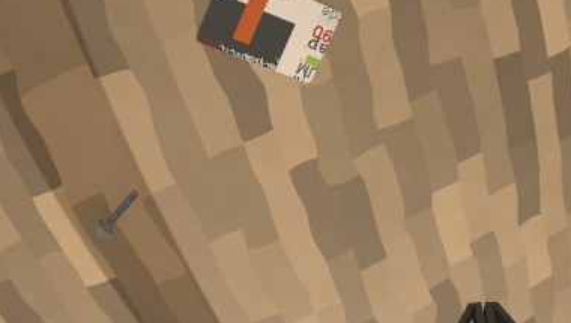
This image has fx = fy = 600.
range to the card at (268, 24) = 15.4in.
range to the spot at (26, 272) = 16.7in.
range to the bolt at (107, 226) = 16.3in.
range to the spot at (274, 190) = 17.4in.
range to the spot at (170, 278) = 17.8in.
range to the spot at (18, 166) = 15.4in.
